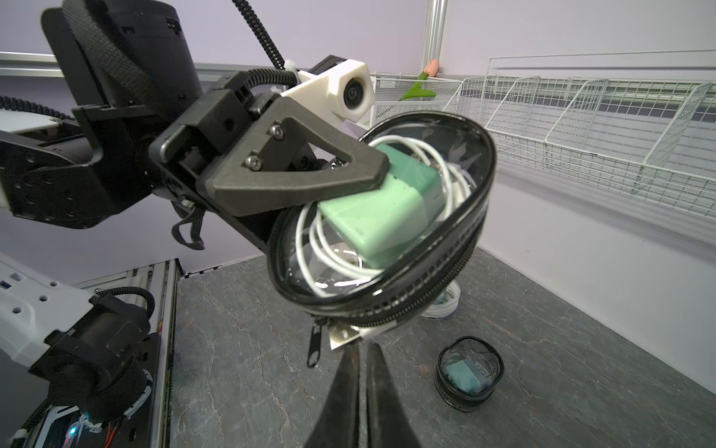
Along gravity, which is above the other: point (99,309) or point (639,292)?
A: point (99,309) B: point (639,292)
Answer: A
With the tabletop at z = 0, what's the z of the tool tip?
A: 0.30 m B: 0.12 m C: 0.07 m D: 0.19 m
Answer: A
